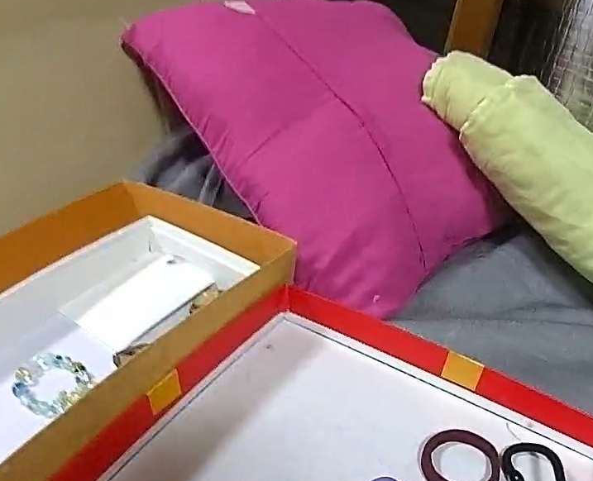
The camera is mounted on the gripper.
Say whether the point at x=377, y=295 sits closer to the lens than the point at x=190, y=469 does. Nope.
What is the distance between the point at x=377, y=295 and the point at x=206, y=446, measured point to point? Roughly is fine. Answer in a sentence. It comes to 19 centimeters.
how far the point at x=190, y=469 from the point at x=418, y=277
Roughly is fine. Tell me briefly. Roughly 26 centimeters in a straight line.
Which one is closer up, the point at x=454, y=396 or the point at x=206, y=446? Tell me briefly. The point at x=206, y=446, I think.
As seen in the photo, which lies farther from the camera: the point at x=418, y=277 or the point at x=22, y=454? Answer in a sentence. The point at x=418, y=277 is further away.
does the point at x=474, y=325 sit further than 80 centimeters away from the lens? Nope.
